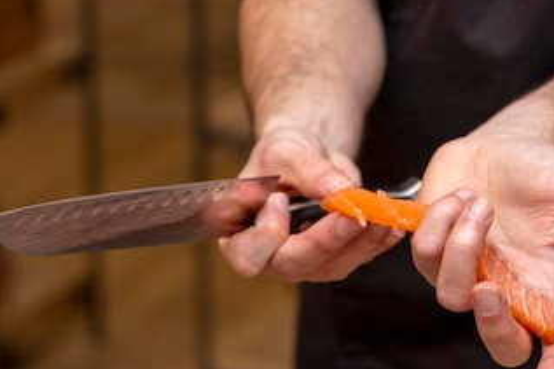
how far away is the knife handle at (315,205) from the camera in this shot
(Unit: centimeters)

Depth: 185.8 centimeters.

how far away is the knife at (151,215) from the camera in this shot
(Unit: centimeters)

Depth: 179.3 centimeters.

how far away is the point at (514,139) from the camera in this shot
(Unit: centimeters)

Depth: 178.5 centimeters.

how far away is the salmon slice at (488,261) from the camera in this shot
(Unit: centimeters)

Depth: 173.2 centimeters.

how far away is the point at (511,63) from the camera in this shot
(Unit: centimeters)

Depth: 201.7 centimeters.

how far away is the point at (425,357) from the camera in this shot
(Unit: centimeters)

Depth: 208.7 centimeters.

